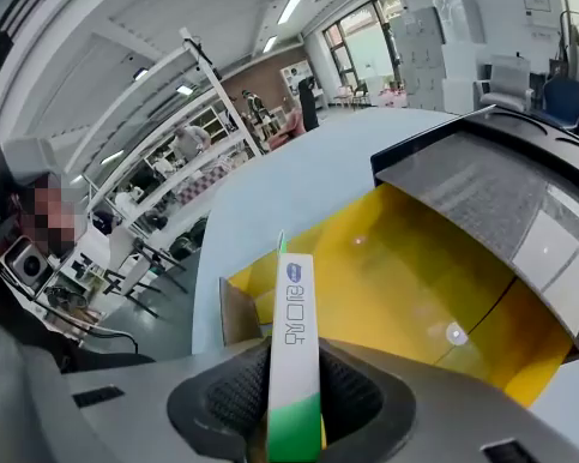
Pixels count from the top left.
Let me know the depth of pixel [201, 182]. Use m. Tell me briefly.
Depth: 2.23 metres.
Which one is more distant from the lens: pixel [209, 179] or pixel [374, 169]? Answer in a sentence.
Pixel [209, 179] is further.
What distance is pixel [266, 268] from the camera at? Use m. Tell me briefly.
Maybe 0.19 metres.
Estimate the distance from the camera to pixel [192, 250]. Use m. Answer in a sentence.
That's 1.95 metres.
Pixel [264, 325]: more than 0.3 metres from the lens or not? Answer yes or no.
No.
